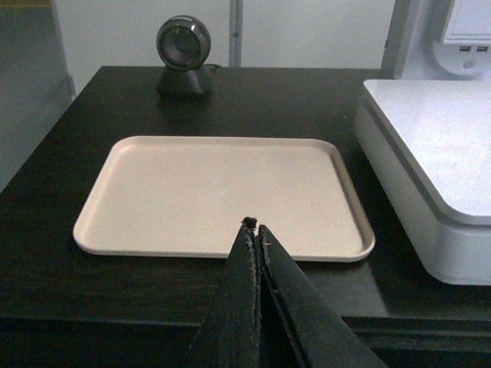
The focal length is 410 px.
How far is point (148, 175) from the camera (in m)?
0.513
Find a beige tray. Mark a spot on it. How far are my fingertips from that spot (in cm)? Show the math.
Where the fingertips would meet: at (252, 246), depth ≈ 10.0 cm
Beige tray: at (168, 195), depth ≈ 47.9 cm
Ahead = object depth − fingertip depth = 47.9 − 10.0 = 37.9 cm
Right of the fingertips ≈ -6.5 cm
Down from the fingertips ≈ 2.7 cm
Distance = √(ahead² + right² + down²) = √(37.9² + (-6.5)² + 2.7²) = 38.5 cm
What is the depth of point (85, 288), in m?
0.371
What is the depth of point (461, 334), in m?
0.341
